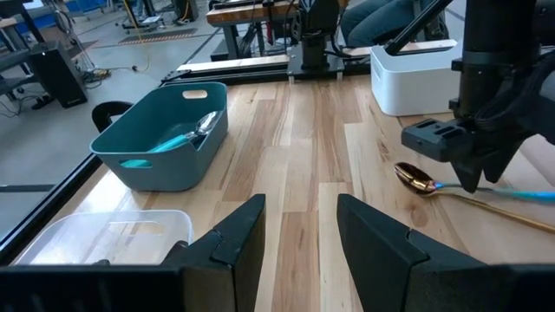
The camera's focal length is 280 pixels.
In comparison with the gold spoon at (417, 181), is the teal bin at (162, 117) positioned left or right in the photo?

left

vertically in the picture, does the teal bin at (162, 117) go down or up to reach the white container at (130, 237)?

down

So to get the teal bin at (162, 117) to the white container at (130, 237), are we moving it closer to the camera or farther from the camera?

closer

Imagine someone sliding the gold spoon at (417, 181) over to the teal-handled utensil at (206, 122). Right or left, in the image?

left

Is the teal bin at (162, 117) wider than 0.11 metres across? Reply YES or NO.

YES

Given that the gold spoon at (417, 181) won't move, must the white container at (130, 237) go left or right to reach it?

right

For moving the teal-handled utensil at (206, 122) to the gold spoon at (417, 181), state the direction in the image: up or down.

down

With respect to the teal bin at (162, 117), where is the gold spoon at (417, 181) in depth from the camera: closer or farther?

closer

